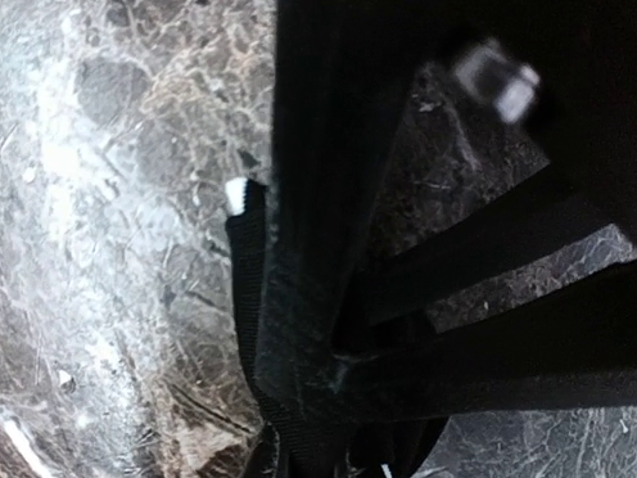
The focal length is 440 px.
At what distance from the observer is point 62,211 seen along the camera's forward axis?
3.39 inches

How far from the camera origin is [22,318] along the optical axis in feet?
0.281

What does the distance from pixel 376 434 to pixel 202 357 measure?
42 mm

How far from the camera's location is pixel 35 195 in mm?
85

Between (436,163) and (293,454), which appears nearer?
(293,454)

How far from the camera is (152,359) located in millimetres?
92

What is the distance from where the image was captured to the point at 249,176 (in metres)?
0.093

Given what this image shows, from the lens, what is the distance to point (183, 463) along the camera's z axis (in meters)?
0.095

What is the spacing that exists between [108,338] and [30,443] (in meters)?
0.040

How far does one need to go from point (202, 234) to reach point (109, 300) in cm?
2.6

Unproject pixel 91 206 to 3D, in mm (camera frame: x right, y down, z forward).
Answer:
(-49, -7, 87)

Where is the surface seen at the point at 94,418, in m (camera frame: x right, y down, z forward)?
(-0.054, 0.043, 0.090)

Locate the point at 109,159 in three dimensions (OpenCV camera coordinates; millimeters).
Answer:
(-45, -17, 87)

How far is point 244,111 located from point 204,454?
0.265 feet

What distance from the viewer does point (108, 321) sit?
0.294ft

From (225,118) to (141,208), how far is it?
0.026 m

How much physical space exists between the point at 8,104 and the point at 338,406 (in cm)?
9.6

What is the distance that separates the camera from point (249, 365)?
0.088 m

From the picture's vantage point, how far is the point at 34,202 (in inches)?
3.33
